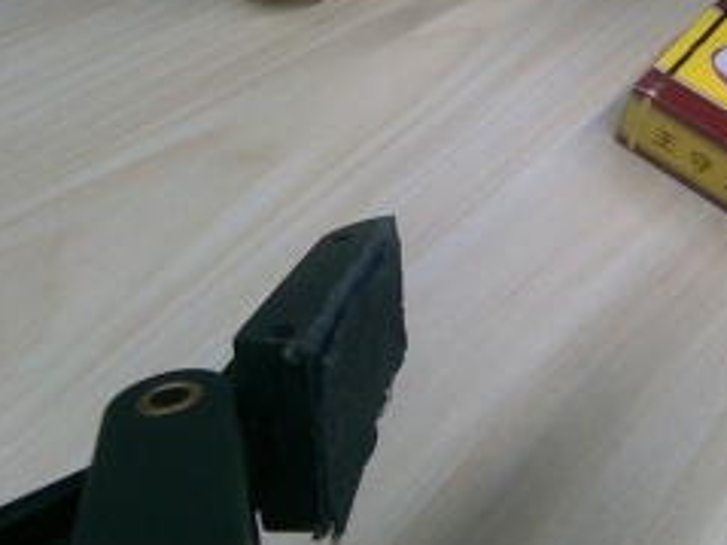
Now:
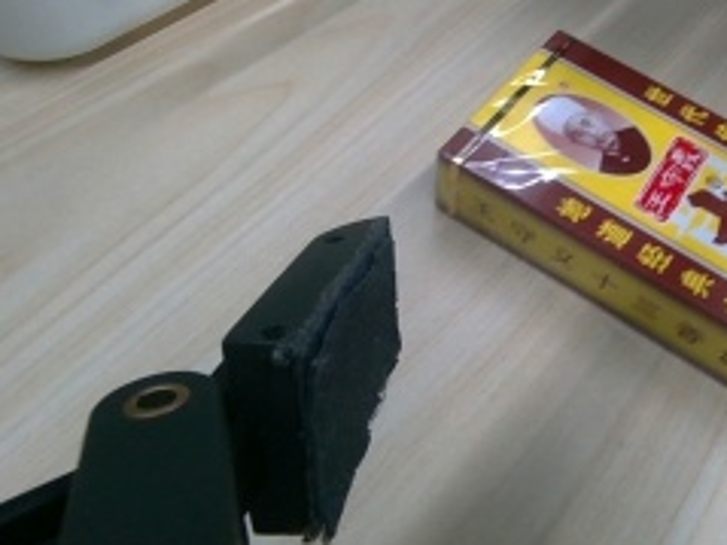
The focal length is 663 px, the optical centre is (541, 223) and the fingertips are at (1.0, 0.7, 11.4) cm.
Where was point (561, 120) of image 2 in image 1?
out of view
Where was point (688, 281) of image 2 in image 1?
out of view
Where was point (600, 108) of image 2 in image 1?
out of view
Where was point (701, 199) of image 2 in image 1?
out of view
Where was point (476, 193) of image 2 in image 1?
[662, 125]
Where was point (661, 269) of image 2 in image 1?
out of view
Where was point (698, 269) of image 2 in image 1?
out of view
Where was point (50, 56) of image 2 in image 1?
out of view
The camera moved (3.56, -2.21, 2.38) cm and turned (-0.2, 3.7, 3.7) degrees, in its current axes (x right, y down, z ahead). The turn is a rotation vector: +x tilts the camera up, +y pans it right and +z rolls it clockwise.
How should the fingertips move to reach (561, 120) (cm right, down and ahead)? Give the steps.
Same point in image 1: out of view, so can't triangulate
Depth by eye ≈ 17.0 cm
Right of the camera = (x − centre x) × depth / focal length = (561 − 541) × 17.0 / 663 = 0.5 cm
Down from the camera = (y − centre y) × depth / focal length = (120 − 223) × 17.0 / 663 = -2.6 cm
From the fingertips = (right, down, depth) − fingertips = (0.5, -2.6, 17.0) − (1.0, 0.7, 11.4) = (-0.5, -3.3, 5.6) cm
Between the fingers? no
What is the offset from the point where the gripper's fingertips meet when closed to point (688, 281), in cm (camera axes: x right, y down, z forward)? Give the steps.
Same point in image 1: out of view, so can't triangulate
Depth by eye ≈ 14.8 cm
Right of the camera = (x − centre x) × depth / focal length = (688 − 541) × 14.8 / 663 = 3.3 cm
Down from the camera = (y − centre y) × depth / focal length = (281 − 223) × 14.8 / 663 = 1.3 cm
From the fingertips = (right, down, depth) − fingertips = (3.3, 1.3, 14.8) − (1.0, 0.7, 11.4) = (2.3, 0.6, 3.4) cm
Between the fingers? no
